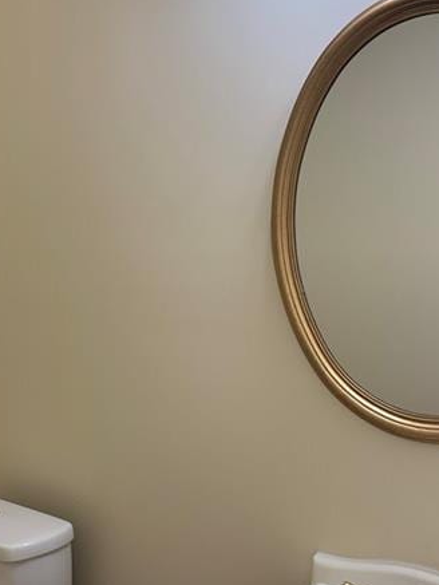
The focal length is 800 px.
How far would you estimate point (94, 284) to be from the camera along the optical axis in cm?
185

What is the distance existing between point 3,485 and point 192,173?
1.04m

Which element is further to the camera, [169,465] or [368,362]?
[169,465]

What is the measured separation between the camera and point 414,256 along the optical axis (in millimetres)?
1384

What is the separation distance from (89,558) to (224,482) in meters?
0.50

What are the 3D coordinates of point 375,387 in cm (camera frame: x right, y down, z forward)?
(27, 17, 142)

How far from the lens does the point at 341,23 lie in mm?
1425

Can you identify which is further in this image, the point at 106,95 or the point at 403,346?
the point at 106,95

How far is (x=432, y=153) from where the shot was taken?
1.36 m

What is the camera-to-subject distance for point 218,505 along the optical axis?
1.66m

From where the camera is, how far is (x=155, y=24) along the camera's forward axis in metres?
1.68

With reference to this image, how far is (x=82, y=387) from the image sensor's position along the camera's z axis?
1.89 metres

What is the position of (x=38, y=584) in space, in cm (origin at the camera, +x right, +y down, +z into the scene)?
(-41, 66, 179)

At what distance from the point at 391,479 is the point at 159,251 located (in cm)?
67

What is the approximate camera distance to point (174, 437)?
1723 mm

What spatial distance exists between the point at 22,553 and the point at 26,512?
19 centimetres

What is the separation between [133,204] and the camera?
5.76ft

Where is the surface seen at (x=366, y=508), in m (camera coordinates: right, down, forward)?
(0.26, 0.39, 1.45)

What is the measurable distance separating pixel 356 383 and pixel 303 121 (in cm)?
48

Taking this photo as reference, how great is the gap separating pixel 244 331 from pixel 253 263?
0.45 ft

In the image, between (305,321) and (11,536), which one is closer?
(305,321)
